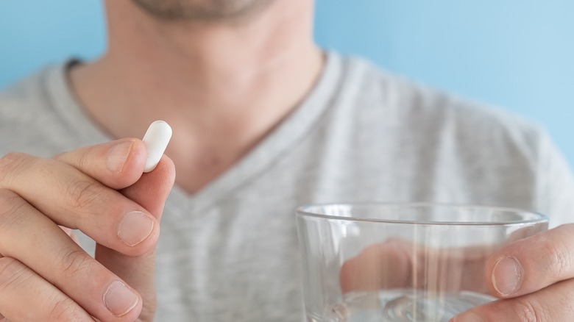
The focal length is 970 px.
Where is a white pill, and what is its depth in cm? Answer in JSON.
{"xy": [156, 142], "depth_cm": 32.5}
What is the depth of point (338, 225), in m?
0.32
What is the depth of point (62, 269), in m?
0.34
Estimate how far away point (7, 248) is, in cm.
35.6
